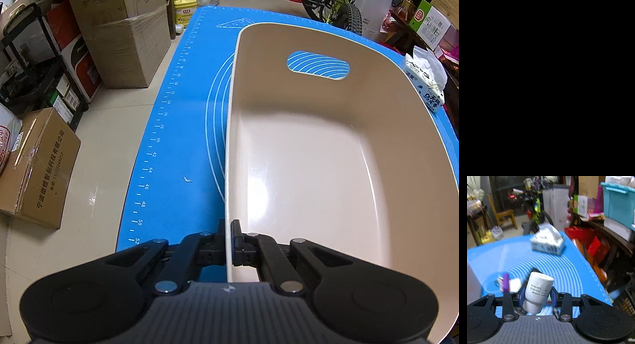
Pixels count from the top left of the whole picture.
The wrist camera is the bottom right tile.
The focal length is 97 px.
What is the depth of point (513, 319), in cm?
5.5
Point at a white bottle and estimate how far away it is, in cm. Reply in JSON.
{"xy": [538, 290], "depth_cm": 11.1}
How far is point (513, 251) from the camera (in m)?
0.44
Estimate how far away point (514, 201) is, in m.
2.42
